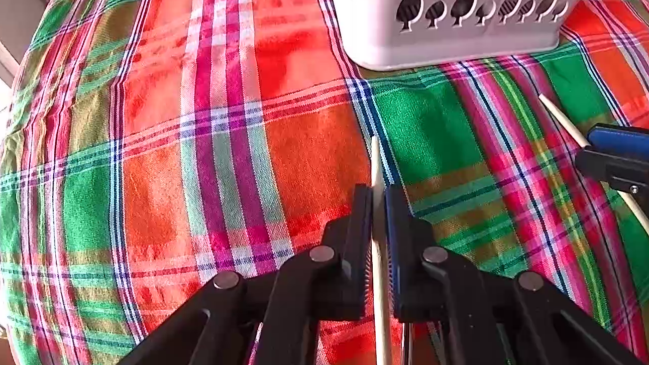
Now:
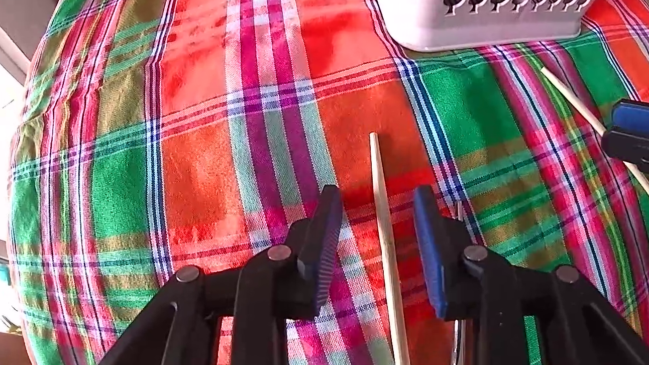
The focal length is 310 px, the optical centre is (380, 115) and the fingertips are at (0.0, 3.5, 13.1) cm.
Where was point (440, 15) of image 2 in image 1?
[395, 32]
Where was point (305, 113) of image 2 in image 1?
[252, 136]
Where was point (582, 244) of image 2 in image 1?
[550, 276]
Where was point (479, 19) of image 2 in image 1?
[441, 34]
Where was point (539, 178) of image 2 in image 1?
[502, 207]
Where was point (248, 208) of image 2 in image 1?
[195, 231]
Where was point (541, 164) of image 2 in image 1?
[505, 190]
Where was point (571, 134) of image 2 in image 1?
[541, 157]
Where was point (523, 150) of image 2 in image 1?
[484, 176]
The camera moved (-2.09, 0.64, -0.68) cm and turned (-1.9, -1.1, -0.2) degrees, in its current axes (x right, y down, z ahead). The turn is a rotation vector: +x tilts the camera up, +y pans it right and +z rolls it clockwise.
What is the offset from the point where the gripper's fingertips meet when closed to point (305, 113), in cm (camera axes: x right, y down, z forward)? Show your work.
Match in image 1: (252, 136)
Lens distortion: too large to triangulate
Depth ≈ 14.0 cm
Right of the camera = (x − centre x) × depth ÷ focal length = (305 − 380) × 14.0 ÷ 310 = -3.4 cm
Down from the camera = (y − centre y) × depth ÷ focal length = (113 − 115) × 14.0 ÷ 310 = -0.1 cm
From the fingertips = (right, down, depth) − fingertips = (-3.4, -0.1, 14.0) − (0.0, 3.5, 13.1) = (-3.4, -3.6, 0.9) cm
Between the fingers? no
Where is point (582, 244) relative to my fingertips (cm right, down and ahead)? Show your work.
Match in image 1: (550, 276)
Lens distortion: too large to triangulate
Depth ≈ 12.1 cm
Right of the camera ≈ 10.1 cm
Down from the camera ≈ 6.5 cm
From the fingertips = (right, down, depth) − fingertips = (10.1, 6.5, 12.1) − (0.0, 3.5, 13.1) = (10.1, 3.0, -1.0) cm
Between the fingers? no
